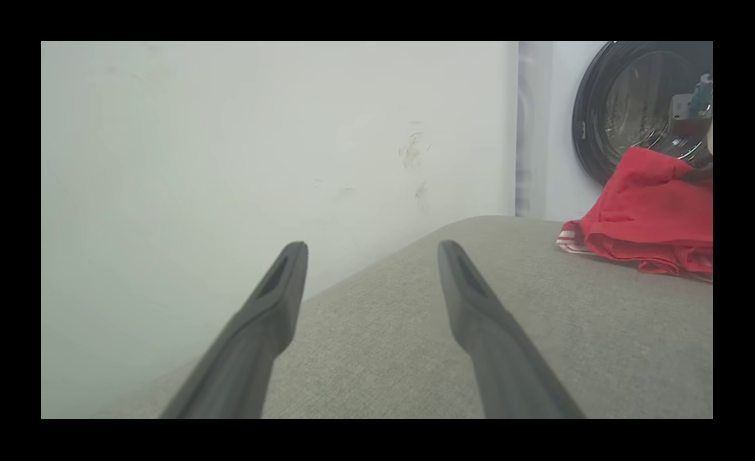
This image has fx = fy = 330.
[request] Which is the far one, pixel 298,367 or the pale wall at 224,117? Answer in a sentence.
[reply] The more distant is the pale wall at 224,117.
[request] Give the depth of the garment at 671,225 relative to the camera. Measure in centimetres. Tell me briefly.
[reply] 31.2 cm, roughly.
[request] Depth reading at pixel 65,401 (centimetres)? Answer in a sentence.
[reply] Its depth is about 33.6 cm.
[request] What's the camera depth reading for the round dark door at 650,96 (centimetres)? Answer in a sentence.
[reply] The camera is 81.0 cm from the round dark door at 650,96.
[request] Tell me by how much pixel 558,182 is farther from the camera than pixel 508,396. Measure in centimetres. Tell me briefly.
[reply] Estimated 95.7 cm.
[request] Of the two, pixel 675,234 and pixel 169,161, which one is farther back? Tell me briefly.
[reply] Probably pixel 169,161.
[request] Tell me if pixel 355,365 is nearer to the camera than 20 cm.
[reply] No
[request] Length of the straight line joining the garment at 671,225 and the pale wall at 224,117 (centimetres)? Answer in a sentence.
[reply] I get 51.7 cm.
